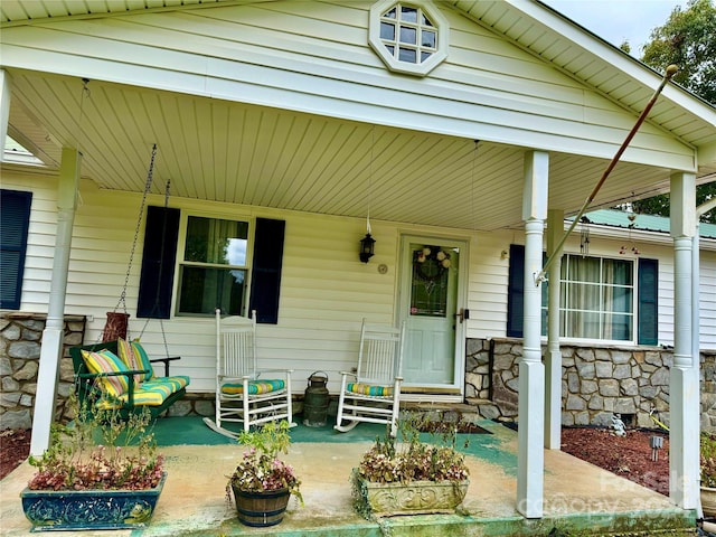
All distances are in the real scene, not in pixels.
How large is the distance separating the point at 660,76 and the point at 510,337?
355 centimetres

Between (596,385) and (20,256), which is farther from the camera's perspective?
(596,385)

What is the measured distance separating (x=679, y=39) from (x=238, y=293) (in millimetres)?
12356

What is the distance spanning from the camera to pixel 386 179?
394 centimetres

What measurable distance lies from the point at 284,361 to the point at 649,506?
11.4ft

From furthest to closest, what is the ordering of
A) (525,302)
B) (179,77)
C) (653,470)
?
(653,470) > (525,302) > (179,77)

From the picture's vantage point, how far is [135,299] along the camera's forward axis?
15.6 feet

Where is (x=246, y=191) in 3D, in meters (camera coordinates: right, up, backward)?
(-1.11, 0.76, -4.57)

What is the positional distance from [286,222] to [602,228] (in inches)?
153

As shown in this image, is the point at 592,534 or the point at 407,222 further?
the point at 407,222

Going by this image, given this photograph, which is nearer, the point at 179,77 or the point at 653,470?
the point at 179,77

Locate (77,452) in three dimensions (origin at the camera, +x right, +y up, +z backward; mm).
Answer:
(-2021, -1327, -3309)

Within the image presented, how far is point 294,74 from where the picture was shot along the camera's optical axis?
8.33ft

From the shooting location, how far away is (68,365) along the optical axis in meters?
4.44

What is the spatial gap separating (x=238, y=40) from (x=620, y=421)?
5.79 m

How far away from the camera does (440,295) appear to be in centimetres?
571

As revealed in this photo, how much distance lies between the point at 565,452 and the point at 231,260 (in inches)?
153

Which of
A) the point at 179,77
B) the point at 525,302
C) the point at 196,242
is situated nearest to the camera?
the point at 179,77

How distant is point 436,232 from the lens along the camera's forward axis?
5684 millimetres

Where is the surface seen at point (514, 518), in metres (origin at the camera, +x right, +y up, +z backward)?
(0.91, -1.45, -2.66)

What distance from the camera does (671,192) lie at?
131 inches

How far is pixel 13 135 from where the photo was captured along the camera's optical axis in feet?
11.2

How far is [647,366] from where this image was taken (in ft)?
19.5
